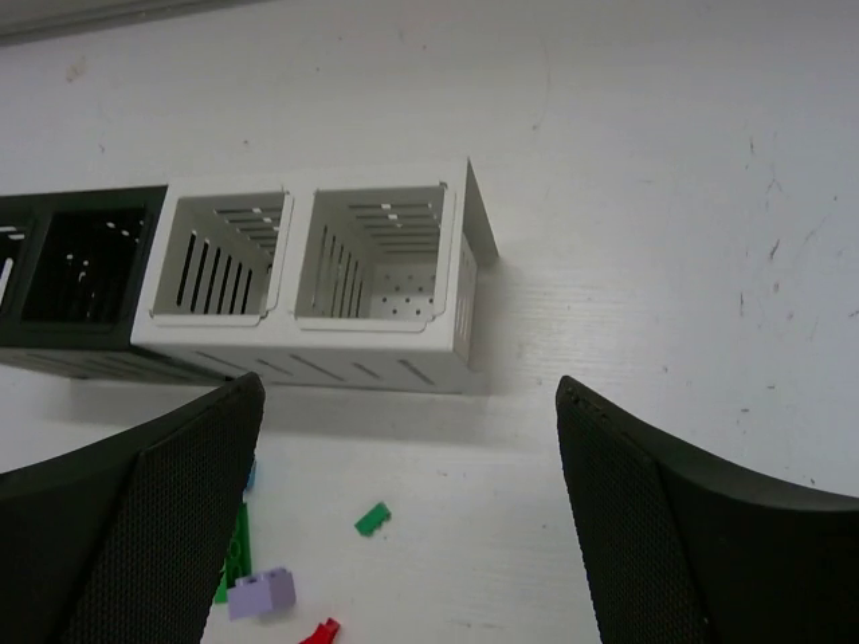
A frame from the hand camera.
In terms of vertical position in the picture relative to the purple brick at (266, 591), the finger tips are further up.
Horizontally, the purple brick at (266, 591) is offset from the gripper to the left.
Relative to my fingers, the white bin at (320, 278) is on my left.
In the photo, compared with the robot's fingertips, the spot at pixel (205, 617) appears lower.
